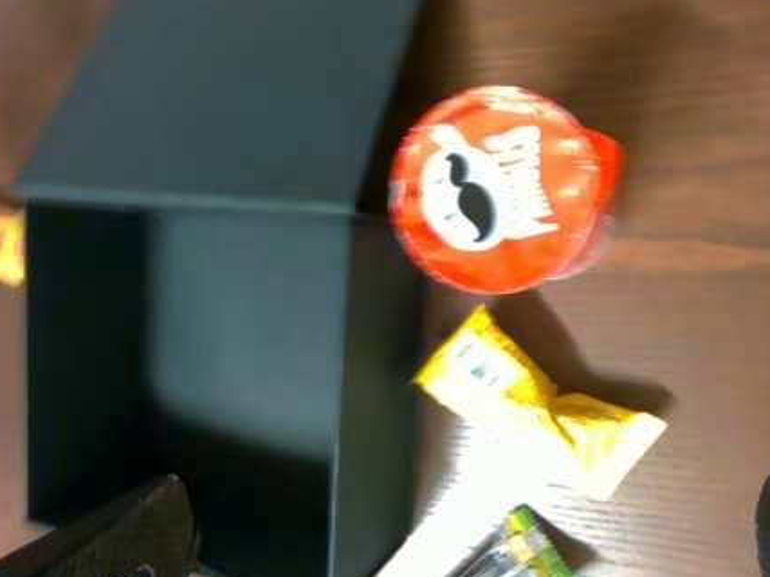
(1) Using the usual image convention with the origin at the top-left corner, which has a greater row index: the yellow packet at pixel <480, 377> or the green packet at pixel <516, 568>?
A) the yellow packet B) the green packet
Solution: B
(2) If the photo is rotated 90 degrees clockwise, which ends up farther left: the green packet at pixel <516, 568> or the yellow packet at pixel <480, 377>?
A) the yellow packet B) the green packet
Solution: B
